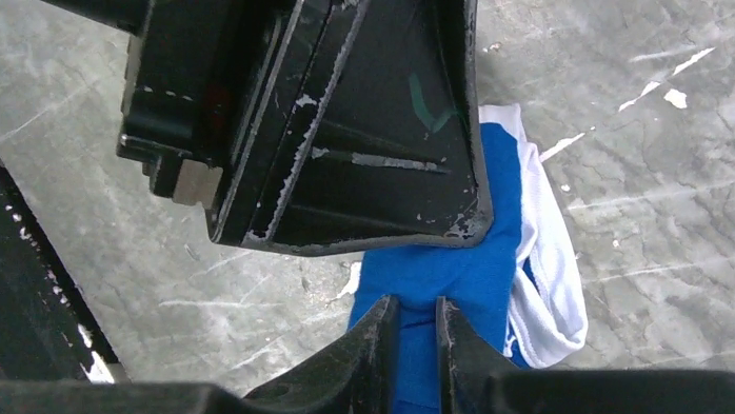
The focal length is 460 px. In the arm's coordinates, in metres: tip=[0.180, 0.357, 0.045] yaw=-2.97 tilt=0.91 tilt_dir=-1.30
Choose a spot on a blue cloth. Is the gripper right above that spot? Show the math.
Blue cloth: at (417, 273)
Going straight down, the gripper lands at: (419, 308)
Error right in the picture ~ -0.001 m
Error up in the picture ~ 0.010 m
Picture right, in the arm's axes = (cos(yaw), sin(yaw)) = (cos(-2.97), sin(-2.97)) = (-0.985, -0.171)
Picture up, in the arm's axes = (-sin(yaw), cos(yaw)) = (0.171, -0.985)
Move = error right * picture right + error up * picture up = -0.001 * (-0.985, -0.171) + 0.010 * (0.171, -0.985) = (0.003, -0.010) m
Goal = tip + move = (0.180, 0.357) + (0.003, -0.010) = (0.183, 0.347) m
Distance to move = sqrt(0.003**2 + (-0.010)**2) = 0.010 m
Lined up (within 0.02 m)? 0.010 < 0.02, so yes
